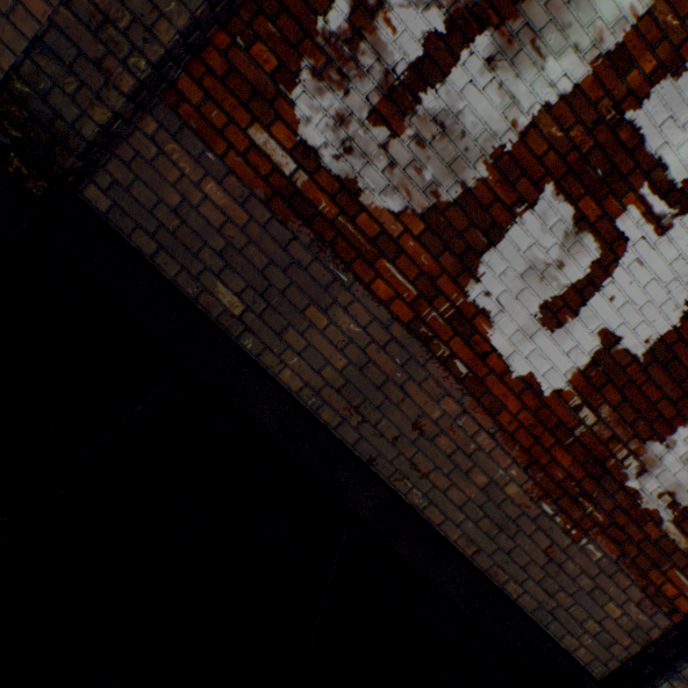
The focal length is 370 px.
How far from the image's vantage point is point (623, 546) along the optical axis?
2.51 metres

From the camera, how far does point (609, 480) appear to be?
240cm

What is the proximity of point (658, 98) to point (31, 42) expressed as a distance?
119 inches

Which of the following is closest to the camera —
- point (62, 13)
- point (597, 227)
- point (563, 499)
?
point (62, 13)

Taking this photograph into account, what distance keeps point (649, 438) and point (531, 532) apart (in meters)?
0.93

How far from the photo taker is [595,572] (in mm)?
2540

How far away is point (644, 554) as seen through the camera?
253 cm

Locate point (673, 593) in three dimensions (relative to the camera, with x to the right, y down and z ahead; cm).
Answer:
(222, 168, 260)

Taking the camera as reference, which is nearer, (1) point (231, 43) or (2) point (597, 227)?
(1) point (231, 43)

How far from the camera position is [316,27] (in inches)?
70.3

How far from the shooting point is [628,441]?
234cm

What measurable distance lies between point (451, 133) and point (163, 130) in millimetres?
1482

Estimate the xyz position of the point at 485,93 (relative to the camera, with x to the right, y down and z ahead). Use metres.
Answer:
(0.72, -1.28, 1.88)

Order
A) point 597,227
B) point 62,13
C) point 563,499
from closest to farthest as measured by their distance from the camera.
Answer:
point 62,13 → point 597,227 → point 563,499

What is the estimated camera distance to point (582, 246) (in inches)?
81.6

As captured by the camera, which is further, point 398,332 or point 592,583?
point 592,583

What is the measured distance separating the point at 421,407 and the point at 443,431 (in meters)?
0.21

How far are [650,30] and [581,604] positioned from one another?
11.2 ft

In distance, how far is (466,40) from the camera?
6.00 feet

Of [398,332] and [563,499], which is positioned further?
[563,499]

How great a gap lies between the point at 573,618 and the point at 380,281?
266cm

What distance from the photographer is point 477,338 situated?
2161 mm

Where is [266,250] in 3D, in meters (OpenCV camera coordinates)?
(-0.43, -0.51, 2.00)
